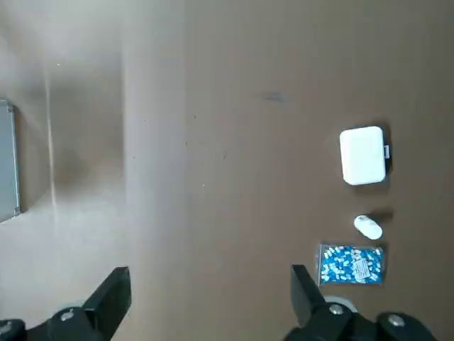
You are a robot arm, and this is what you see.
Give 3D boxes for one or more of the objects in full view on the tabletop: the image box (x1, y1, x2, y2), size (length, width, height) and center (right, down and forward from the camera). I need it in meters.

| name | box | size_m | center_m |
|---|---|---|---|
| white plastic box | [340, 126, 389, 185] | [0.106, 0.081, 0.037] | [0.263, -0.030, 0.534] |
| small white bottle | [354, 215, 382, 240] | [0.032, 0.031, 0.057] | [0.278, 0.111, 0.542] |

